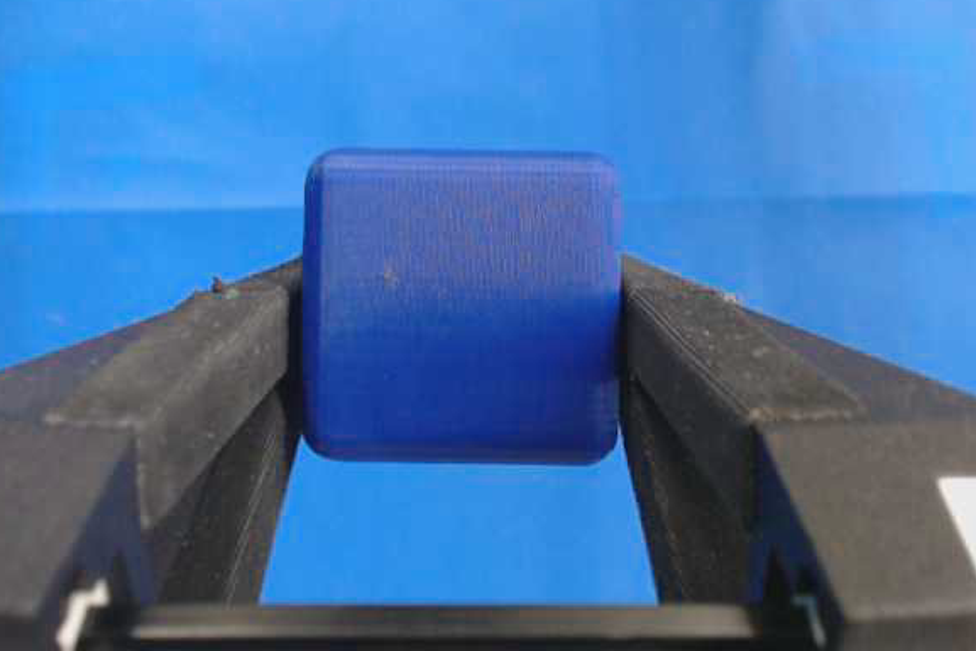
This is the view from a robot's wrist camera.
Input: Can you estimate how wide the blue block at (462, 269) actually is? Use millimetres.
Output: I'd say 42 mm.
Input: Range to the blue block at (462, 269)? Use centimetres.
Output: That's 14.4 cm.
